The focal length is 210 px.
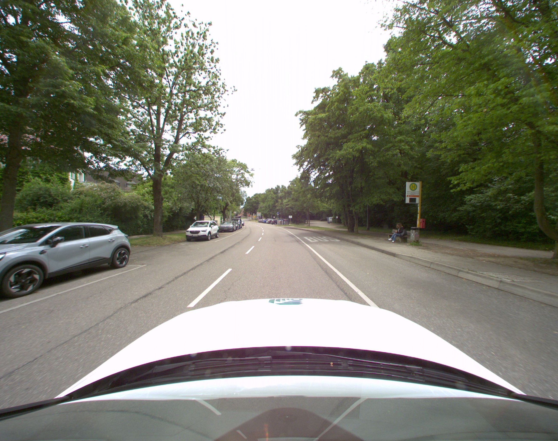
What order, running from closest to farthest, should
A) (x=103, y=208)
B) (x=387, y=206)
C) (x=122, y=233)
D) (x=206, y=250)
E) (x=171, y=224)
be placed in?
1. (x=122, y=233)
2. (x=206, y=250)
3. (x=103, y=208)
4. (x=171, y=224)
5. (x=387, y=206)

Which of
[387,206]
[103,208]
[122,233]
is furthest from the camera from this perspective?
[387,206]

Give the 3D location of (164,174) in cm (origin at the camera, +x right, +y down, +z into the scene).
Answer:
(-763, -283, 1340)

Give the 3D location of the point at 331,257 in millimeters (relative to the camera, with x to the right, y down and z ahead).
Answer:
(1937, 1521, 8392)

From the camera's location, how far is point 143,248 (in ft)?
39.4

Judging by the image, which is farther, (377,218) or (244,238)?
(377,218)

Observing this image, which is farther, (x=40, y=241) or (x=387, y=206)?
(x=387, y=206)

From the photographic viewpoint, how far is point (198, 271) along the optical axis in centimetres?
645

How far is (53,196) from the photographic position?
42.9 feet

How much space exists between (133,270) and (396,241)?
13.8 metres

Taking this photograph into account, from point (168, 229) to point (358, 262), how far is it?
75.8 feet

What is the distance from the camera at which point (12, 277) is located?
432 centimetres

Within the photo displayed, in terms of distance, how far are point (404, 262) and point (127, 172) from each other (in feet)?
38.8

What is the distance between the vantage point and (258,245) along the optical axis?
12830 millimetres

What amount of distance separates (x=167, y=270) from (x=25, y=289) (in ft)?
9.31

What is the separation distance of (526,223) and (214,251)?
643 inches

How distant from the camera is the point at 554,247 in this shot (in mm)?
6661

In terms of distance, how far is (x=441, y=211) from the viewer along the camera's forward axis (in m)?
17.3

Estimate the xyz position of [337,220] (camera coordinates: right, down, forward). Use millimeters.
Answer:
(16055, 269, 60956)

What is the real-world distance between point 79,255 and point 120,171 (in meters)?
4.72

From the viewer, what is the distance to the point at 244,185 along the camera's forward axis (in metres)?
40.2

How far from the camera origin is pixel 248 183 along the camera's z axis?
129 feet

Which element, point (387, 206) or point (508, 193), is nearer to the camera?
point (508, 193)
